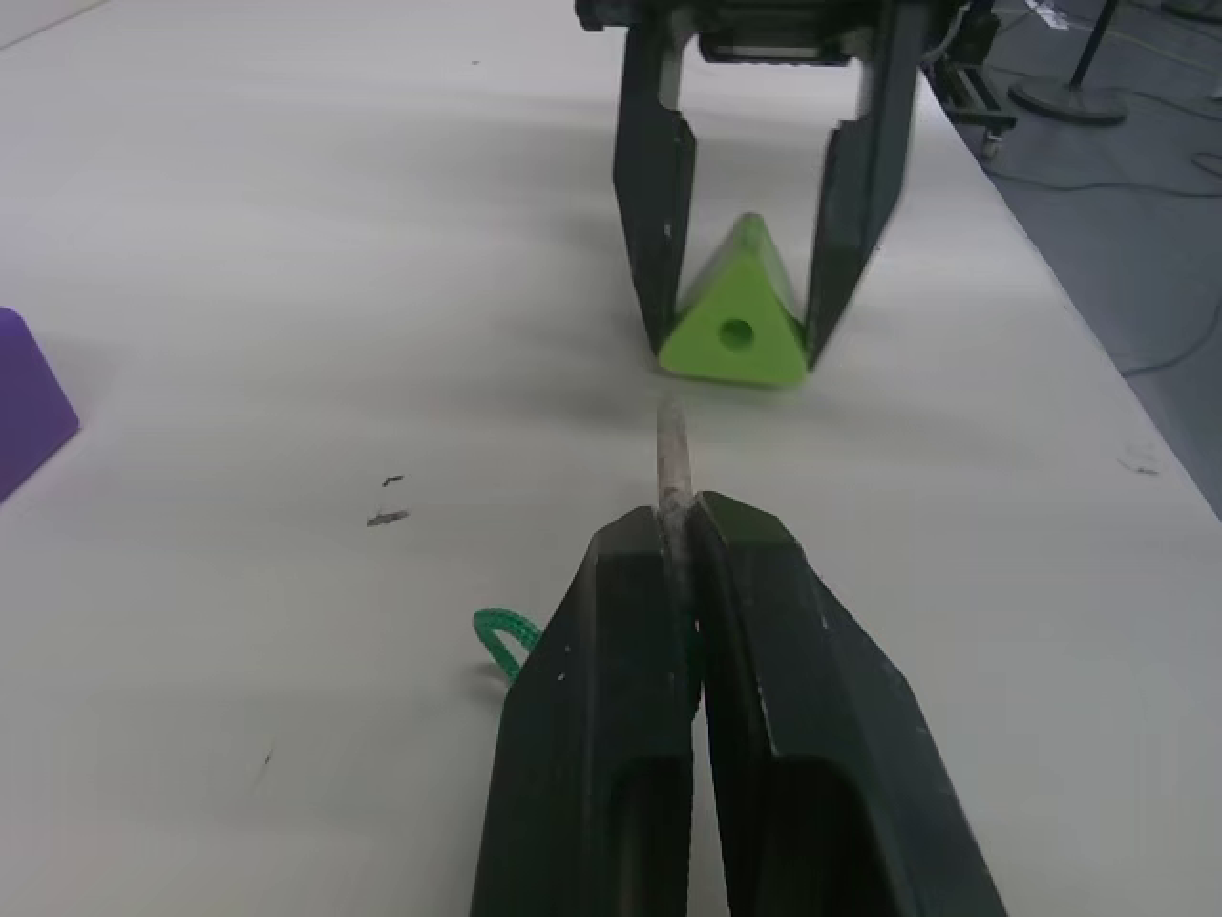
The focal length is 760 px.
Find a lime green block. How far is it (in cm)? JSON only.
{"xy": [736, 333], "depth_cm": 16.8}
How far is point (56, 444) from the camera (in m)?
0.148
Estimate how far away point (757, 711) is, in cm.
6.1
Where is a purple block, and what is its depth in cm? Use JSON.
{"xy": [41, 421], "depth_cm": 14.4}
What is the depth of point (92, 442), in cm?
15.2
